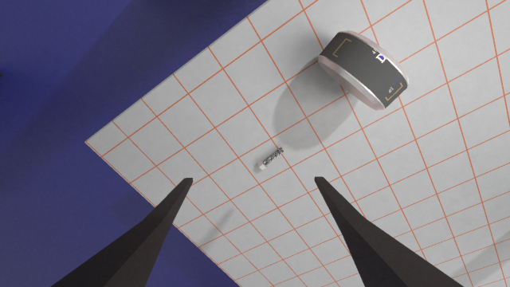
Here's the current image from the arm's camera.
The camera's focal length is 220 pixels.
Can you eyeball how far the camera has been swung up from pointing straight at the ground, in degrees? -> 25
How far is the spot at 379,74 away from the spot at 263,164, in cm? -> 17
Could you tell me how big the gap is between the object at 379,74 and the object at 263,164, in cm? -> 11
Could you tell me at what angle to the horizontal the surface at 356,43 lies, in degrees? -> 49
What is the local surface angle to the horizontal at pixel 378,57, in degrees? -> 19
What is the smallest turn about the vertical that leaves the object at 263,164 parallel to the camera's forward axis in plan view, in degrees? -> 46
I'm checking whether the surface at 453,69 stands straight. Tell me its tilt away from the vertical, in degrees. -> 90
